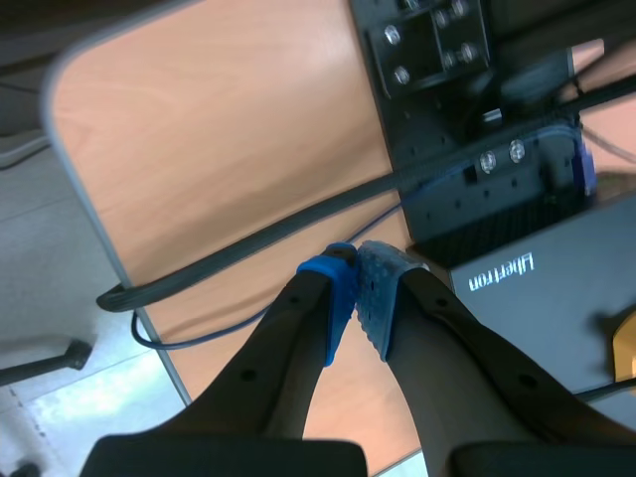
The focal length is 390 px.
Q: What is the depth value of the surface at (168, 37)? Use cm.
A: 28.5 cm
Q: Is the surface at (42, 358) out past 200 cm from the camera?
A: no
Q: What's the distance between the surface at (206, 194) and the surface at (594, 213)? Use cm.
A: 31.8 cm
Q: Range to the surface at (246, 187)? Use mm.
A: 324 mm
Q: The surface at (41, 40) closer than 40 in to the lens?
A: yes
